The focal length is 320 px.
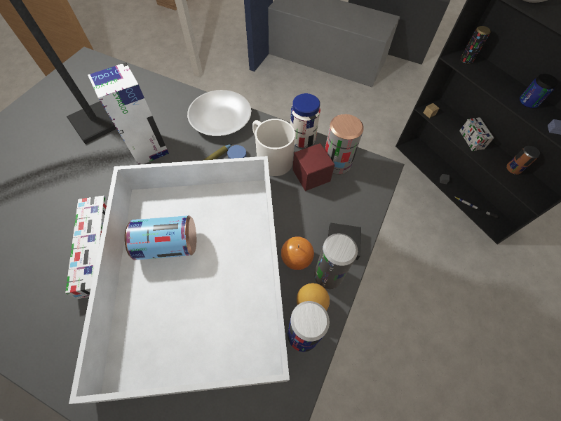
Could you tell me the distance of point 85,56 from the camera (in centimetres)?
91.0

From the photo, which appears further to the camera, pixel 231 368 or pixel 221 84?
pixel 221 84

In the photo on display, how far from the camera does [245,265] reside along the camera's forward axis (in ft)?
2.007

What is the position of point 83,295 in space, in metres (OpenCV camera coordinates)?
(-0.345, 0.148, 0.568)

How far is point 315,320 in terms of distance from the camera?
1.437ft

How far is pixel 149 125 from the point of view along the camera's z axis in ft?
2.153

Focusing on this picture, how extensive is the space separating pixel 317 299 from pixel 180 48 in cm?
231.2

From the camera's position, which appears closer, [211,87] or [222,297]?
[222,297]

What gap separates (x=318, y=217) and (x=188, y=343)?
0.336 metres

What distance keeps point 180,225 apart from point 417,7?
213.8 cm

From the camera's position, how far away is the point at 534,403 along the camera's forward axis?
1248 mm

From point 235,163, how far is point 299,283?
26.7cm

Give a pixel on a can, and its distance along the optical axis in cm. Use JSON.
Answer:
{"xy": [160, 237], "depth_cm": 56.1}

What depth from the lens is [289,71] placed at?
2178mm

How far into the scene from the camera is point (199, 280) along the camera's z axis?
597mm

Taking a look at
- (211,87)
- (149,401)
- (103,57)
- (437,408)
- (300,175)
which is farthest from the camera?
(211,87)

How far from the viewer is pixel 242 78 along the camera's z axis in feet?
7.010

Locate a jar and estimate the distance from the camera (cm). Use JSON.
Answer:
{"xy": [305, 119], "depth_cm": 67.5}

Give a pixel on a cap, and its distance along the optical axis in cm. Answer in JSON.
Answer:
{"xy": [236, 152], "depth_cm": 73.1}

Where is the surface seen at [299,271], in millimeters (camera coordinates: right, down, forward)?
(35, 116, 610)
